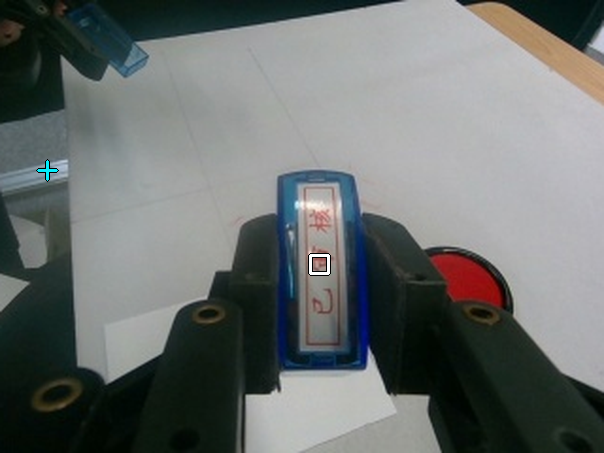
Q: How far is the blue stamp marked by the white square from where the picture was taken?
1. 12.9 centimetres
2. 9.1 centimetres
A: 2
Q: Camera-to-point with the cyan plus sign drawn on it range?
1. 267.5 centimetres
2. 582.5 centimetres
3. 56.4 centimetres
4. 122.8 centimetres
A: 4
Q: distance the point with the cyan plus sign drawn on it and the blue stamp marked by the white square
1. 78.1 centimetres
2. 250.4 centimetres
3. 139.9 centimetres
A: 3
